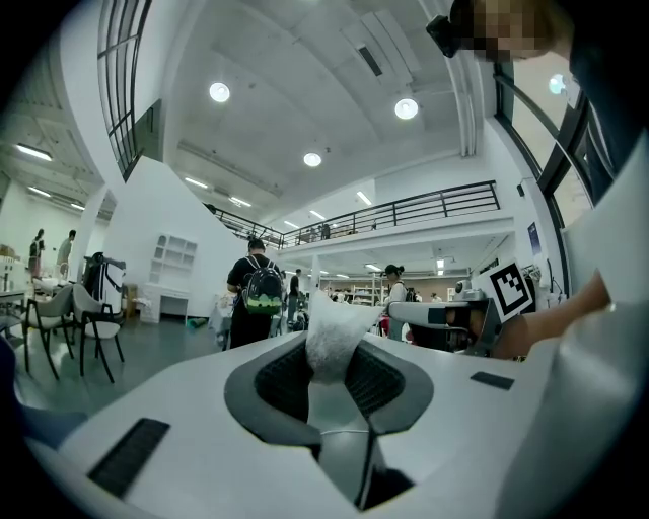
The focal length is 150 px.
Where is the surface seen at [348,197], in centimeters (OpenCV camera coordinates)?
(139.5, -343.8, 857.3)

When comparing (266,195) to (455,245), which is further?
(266,195)

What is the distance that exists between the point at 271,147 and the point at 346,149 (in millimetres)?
3418

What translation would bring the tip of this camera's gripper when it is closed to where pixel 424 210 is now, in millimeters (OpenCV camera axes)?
(3328, -1580, 4385)

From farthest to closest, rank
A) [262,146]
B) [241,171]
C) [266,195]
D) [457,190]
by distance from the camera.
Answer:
[266,195]
[241,171]
[262,146]
[457,190]

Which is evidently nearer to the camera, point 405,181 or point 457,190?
point 457,190

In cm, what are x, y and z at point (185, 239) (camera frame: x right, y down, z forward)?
(-412.8, -48.1, 362.4)

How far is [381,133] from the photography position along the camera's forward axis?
4.992 metres

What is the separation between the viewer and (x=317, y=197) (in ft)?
25.883

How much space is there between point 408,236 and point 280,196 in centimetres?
854.5

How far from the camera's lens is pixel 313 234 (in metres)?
7.818

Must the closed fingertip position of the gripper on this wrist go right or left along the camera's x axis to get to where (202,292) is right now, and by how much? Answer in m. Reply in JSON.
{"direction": "left", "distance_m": 3.840}

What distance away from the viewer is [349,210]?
9959 mm

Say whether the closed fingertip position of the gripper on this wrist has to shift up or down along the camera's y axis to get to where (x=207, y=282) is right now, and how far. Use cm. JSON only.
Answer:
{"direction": "down", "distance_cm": 80.0}

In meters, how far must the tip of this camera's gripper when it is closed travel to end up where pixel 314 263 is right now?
6.590

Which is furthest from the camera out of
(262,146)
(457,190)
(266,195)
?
(266,195)

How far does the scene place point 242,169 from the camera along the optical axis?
7.221 meters

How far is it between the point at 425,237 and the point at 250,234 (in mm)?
8207

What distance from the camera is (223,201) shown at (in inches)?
382.29

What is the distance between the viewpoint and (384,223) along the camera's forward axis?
527.8cm

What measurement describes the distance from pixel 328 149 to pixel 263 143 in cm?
293.8

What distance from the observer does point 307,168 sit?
24.106 feet

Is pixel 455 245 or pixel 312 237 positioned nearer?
pixel 455 245

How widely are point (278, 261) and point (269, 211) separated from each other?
14.751ft

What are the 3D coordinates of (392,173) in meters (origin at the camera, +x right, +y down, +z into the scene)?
(2.833, -3.404, 5.608)

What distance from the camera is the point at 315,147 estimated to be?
603.1 cm

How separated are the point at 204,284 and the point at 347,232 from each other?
5.670m
